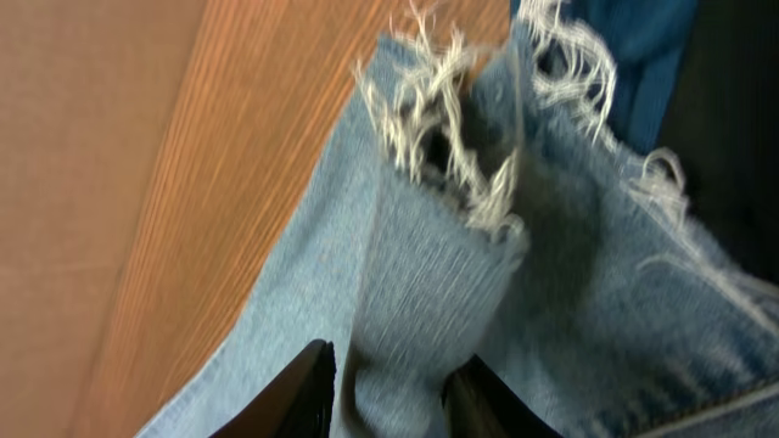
* **vertical gripper jog to the dark blue garment at [642, 26] in wrist frame (mm; use signs: + is up):** 74
* **fingertip plane to the dark blue garment at [642, 26] (mm):** 34
* **the dark blue garment at [642, 26] sideways correction (mm; positive means right):** 62
